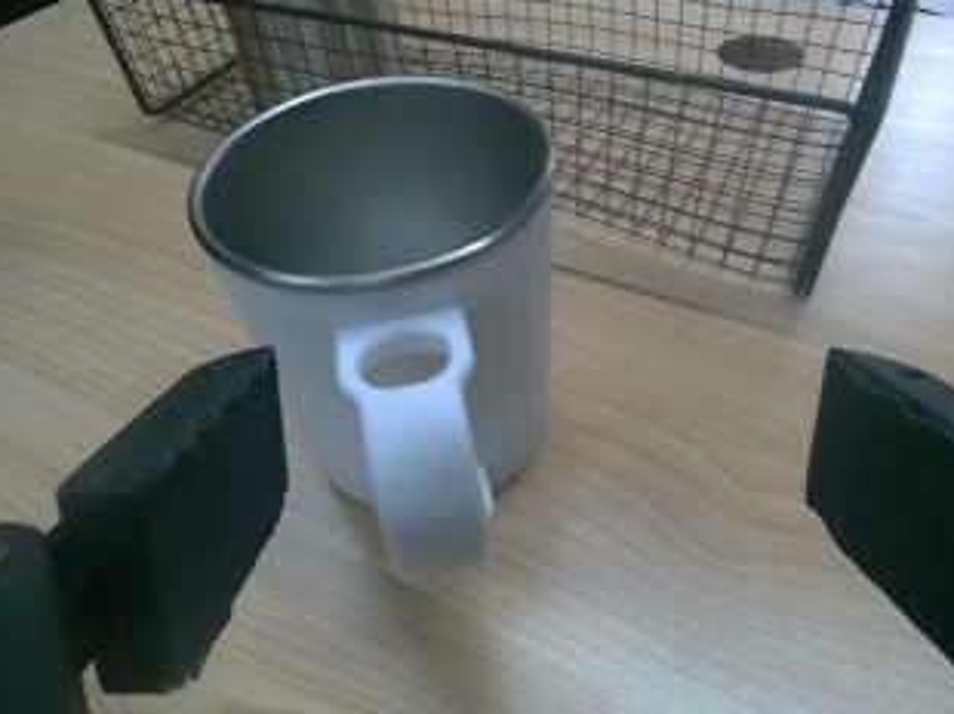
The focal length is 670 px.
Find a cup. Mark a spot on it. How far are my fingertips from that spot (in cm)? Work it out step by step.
Where the fingertips would meet: at (541, 383), depth ≈ 11.2 cm
Cup: at (373, 195), depth ≈ 20.5 cm
Forward = object depth − fingertip depth = 20.5 − 11.2 = 9.3 cm
Right of the fingertips ≈ -4.4 cm
Down from the fingertips ≈ -5.2 cm
Total distance = √(forward² + right² + down²) = √(9.3² + (-4.4)² + (-5.2)²) = 11.5 cm
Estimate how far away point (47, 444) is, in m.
0.24
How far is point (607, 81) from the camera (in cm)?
38.3
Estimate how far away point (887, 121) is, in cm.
33.4
